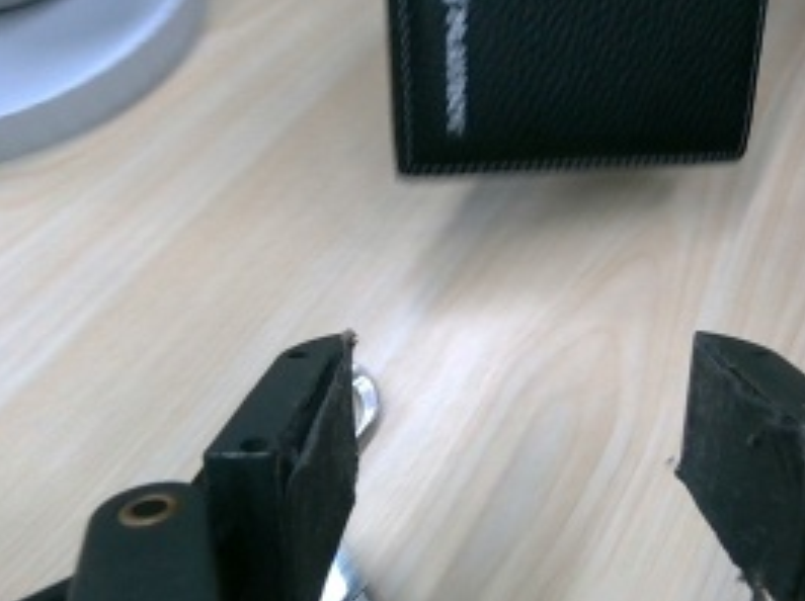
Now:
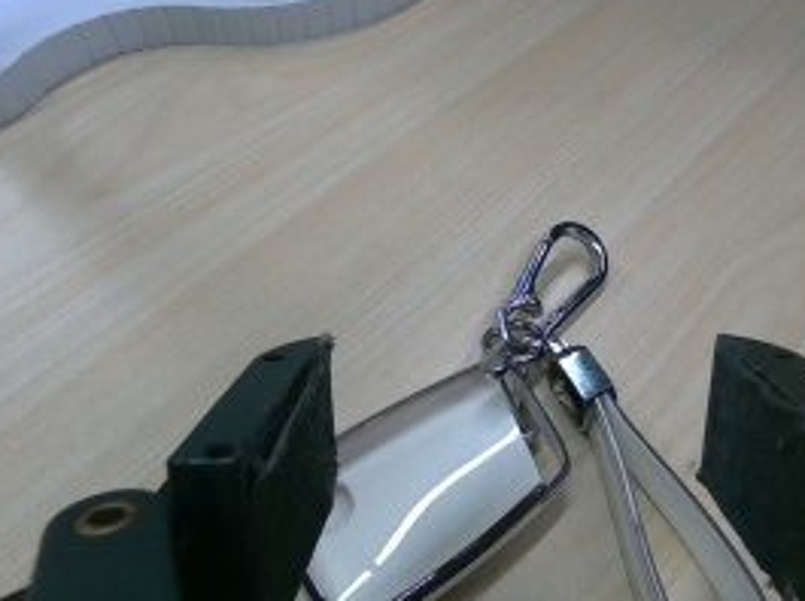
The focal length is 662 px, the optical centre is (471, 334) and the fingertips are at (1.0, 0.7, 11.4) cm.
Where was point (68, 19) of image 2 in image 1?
out of view
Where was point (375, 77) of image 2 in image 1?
[109, 194]
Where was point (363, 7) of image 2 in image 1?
[89, 105]
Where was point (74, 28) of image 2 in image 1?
out of view
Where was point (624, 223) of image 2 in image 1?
[397, 339]
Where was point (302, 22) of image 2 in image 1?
[17, 135]
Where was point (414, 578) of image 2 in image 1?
out of view
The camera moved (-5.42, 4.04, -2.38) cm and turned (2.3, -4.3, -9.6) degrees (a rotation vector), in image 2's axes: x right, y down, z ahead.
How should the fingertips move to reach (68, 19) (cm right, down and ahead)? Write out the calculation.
Match in image 1: out of view, so can't triangulate
Depth by eye ≈ 23.4 cm
Right of the camera ≈ -14.4 cm
Down from the camera ≈ -11.3 cm
From the fingertips = (right, down, depth) − fingertips = (-14.4, -11.3, 23.4) − (1.0, 0.7, 11.4) = (-15.4, -12.0, 12.0) cm
Would closing now pinch that exact spot? no
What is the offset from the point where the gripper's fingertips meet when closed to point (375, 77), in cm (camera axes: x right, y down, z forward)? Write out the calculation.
Match in image 1: (109, 194)
Lens distortion: small
Without the rotation = (109, 194) rotated by (-2.3, 4.3, 9.6) degrees = (198, 174)
Disparity in x = 198 − 375 = -177 px
Pixels from centre = 198 − 471 = -273 px
Depth = (focal length × move right − pixels from centre × move ahead) / disparity = (662 × (-5.42) − (-273) × (-2.38)) / (-177) = (-3588.04 − 649.74) / (-177) = -4237.78 / (-177) = 23.9 cm
Right of the camera = (x − centre x) × depth / focal length = (375 − 471) × 23.9 / 662 = -3.5 cm
Down from the camera = (y − centre y) × depth / focal length = (77 − 334) × 23.9 / 662 = -9.3 cm
From the fingertips = (right, down, depth) − fingertips = (-3.5, -9.3, 23.9) − (1.0, 0.7, 11.4) = (-4.5, -10.0, 12.5) cm
Would closing now pinch that exact spot? no
